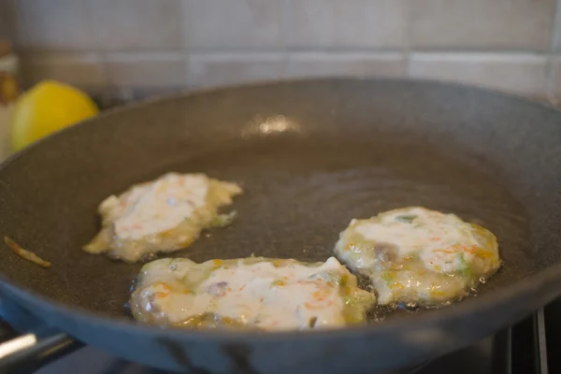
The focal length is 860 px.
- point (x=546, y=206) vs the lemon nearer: Point (x=546, y=206)
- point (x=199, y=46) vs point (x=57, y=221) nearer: Point (x=57, y=221)
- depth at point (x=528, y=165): 543 mm
